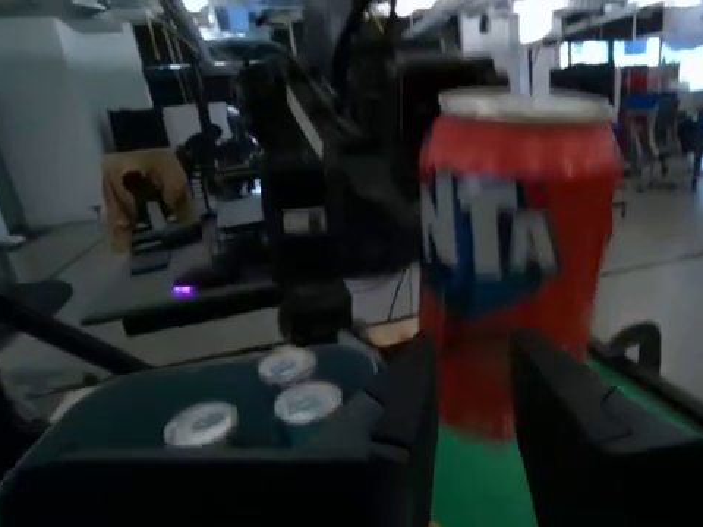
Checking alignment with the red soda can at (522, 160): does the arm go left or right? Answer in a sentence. To line up with the red soda can at (522, 160), the gripper must shift right.
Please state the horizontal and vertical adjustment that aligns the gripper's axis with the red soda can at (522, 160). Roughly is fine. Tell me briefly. It's 0.01 m right and 0.04 m up.
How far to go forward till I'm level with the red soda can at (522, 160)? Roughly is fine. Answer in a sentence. Only counting the approach direction, the red soda can at (522, 160) is forward of the fingertip plane by 0.02 m.
